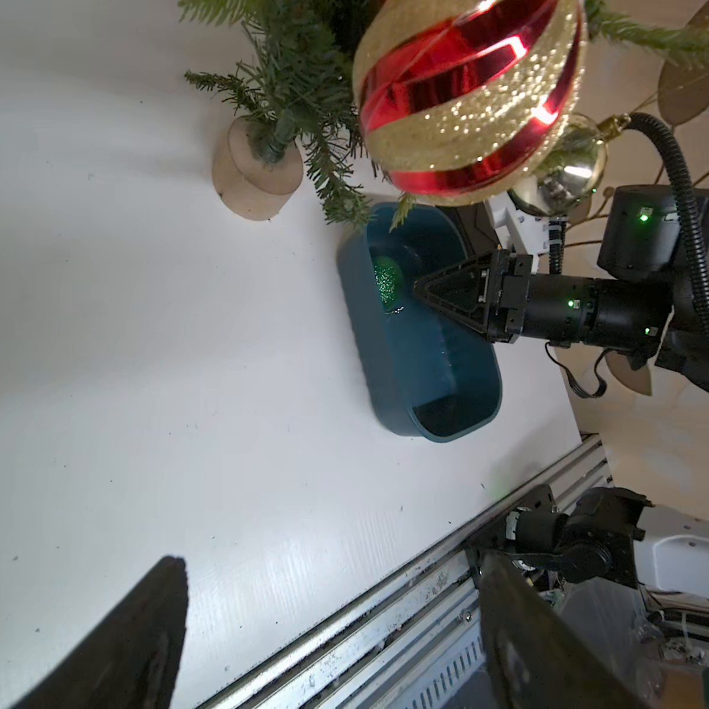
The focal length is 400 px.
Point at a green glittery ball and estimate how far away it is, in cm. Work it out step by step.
Position in the image: (389, 276)
Edge pixels: (384, 256), (394, 304)
Size in the image = √((394 − 384)² + (304 − 256)²) = 49 px
Actual size ≈ 5.8 cm
Depth = focal length × actual size / size in the image = 400 × 5.8 / 49 = 47.3 cm
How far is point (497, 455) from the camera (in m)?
0.540
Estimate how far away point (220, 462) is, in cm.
33.3
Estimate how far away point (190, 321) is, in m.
0.344
